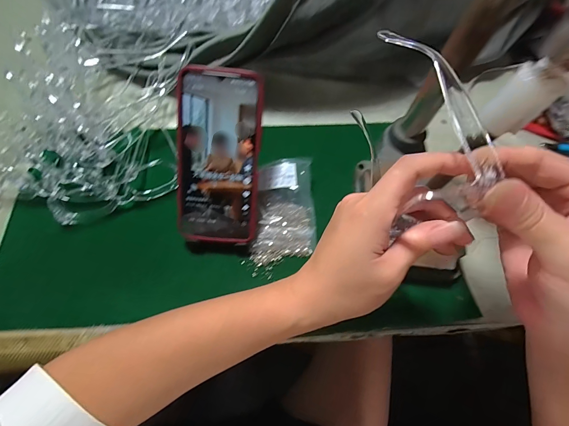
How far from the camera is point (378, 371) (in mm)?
462

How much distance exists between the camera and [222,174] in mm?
296

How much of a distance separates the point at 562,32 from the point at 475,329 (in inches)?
10.79

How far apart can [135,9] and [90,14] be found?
2.91 inches

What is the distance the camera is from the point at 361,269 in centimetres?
17.9

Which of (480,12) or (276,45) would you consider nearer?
(480,12)

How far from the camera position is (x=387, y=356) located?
480 mm

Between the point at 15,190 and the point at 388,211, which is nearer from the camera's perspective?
the point at 388,211

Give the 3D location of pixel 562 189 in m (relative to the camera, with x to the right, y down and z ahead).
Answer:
(0.155, -0.013, 0.163)

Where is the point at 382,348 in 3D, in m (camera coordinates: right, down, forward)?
(0.159, 0.222, 0.474)

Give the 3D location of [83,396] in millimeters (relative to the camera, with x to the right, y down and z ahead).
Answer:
(-133, 122, 192)

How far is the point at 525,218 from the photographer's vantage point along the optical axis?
0.15 metres

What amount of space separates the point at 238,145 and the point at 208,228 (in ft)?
0.31

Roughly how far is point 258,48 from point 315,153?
0.16m

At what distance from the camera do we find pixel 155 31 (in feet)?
1.35

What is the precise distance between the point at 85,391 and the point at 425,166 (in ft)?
0.86

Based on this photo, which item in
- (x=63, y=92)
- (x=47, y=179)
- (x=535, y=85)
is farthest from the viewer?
(x=63, y=92)

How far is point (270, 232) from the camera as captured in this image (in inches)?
13.05

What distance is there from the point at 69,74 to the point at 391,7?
390 millimetres

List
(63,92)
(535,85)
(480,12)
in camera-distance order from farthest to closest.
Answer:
(63,92)
(480,12)
(535,85)

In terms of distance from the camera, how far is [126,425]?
0.20m

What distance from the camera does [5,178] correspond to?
0.35 metres

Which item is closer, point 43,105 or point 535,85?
point 535,85
